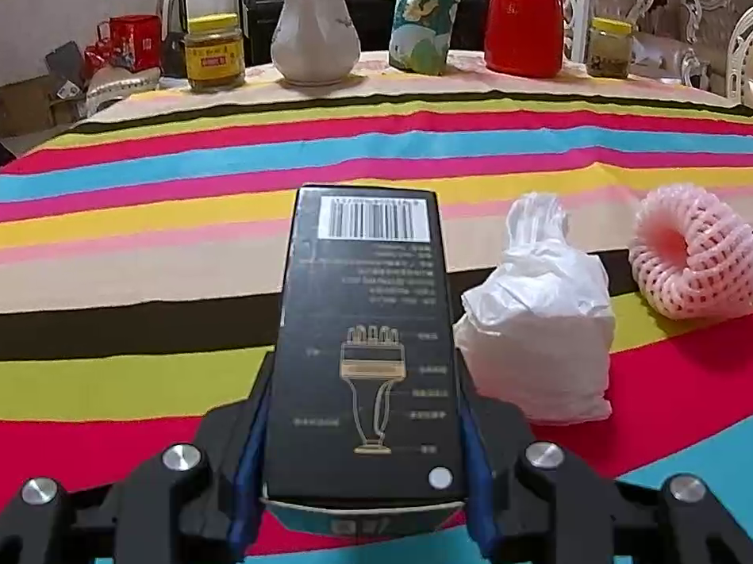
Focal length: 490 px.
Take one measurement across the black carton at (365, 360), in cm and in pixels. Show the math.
Actual size: about 3.7 cm
Edge pixels: (274, 360), (453, 360)
Size in pixels = 453 - 274 = 179 px
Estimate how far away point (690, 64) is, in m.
2.575
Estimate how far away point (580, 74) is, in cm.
79.5
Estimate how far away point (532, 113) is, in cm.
57.1
